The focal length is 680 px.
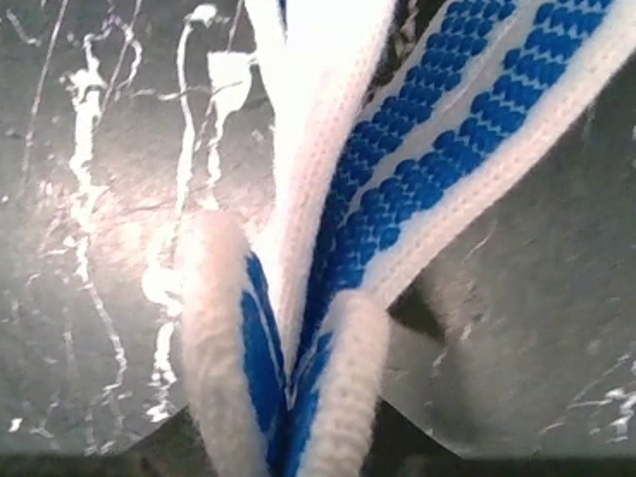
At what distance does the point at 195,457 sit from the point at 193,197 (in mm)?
150

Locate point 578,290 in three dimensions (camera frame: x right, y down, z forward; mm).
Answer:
(78, 16, 204)

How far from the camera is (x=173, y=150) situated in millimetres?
214

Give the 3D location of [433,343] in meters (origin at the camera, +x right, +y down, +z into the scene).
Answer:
(0.038, 0.034, 0.222)

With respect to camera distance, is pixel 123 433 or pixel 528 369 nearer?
pixel 528 369

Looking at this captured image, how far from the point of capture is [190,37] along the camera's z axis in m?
0.198

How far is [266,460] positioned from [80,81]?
16.9 centimetres

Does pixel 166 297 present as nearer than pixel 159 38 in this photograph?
No

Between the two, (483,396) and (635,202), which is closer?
(635,202)

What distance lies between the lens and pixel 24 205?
0.770 ft

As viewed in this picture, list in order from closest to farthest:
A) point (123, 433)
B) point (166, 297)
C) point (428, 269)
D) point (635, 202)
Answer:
point (635, 202), point (428, 269), point (166, 297), point (123, 433)

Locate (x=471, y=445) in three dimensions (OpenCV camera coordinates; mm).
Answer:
(53, 72, 235)

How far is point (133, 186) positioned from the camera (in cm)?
22.2

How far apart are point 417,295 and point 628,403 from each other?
76mm

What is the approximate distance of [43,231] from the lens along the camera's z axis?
237 mm

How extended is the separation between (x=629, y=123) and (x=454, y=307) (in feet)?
0.244

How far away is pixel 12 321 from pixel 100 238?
0.192ft

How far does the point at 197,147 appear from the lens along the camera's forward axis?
8.34 inches

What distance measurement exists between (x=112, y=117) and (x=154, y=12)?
0.037 meters

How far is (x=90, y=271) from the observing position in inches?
9.46

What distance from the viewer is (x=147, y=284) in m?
0.237

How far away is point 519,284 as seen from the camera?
207 millimetres

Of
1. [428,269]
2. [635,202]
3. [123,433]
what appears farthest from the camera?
[123,433]
